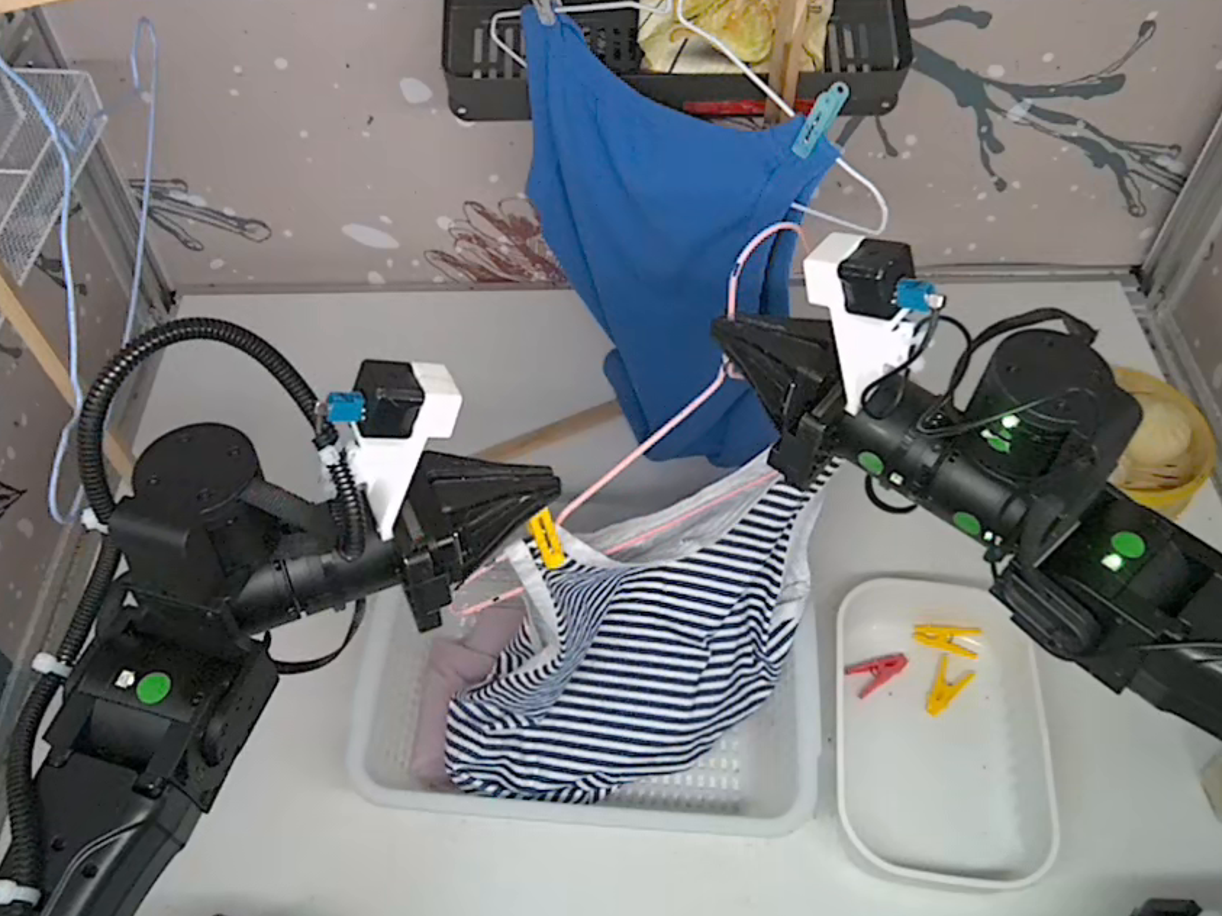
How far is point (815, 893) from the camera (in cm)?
82.1
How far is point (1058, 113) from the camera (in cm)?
115.2
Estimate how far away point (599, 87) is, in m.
0.833
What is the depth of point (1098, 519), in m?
0.546
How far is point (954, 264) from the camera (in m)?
1.287
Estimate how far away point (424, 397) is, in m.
0.523
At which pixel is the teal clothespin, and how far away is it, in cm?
(818, 128), 71.7 cm
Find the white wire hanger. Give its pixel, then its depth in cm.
(674, 3), 91.4 cm
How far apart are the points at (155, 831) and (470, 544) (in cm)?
21.1
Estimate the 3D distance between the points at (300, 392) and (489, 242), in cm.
74.1
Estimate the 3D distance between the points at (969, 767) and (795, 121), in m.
0.557
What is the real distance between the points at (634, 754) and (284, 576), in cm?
36.3
